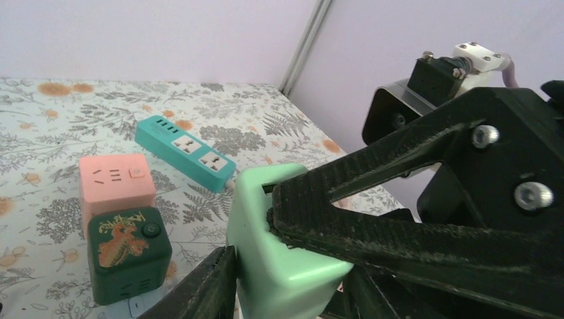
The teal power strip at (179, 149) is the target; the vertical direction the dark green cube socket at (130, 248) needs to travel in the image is up.
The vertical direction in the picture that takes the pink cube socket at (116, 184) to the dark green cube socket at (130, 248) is down.
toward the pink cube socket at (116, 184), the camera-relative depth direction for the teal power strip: closer
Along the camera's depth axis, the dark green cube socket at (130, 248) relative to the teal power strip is closer.
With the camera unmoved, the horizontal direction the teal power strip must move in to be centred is right.
